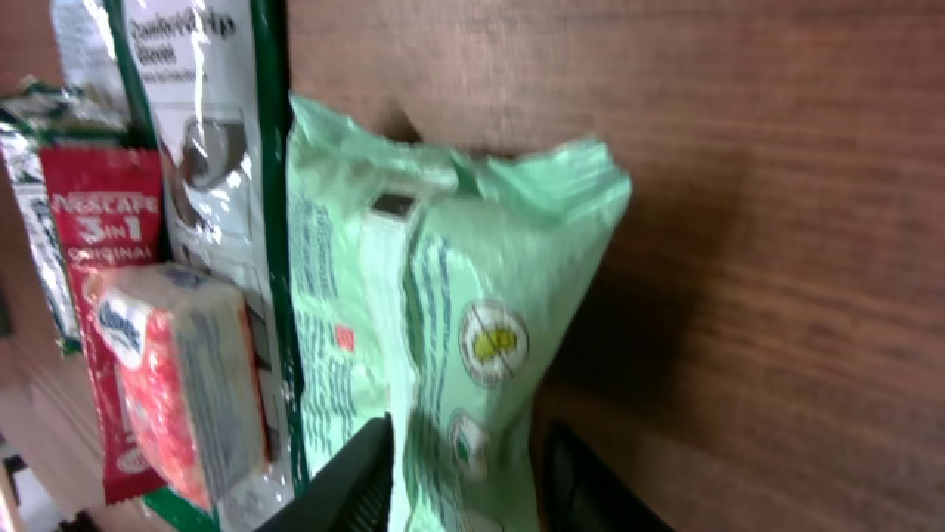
can u tell if the light green plastic packet is left or right of gripper Answer: Left.
Up or down from the gripper's aim in the wrist cam: how far to the light green plastic packet? Roughly is fine. Write numbers in words. Answer: Three centimetres up.
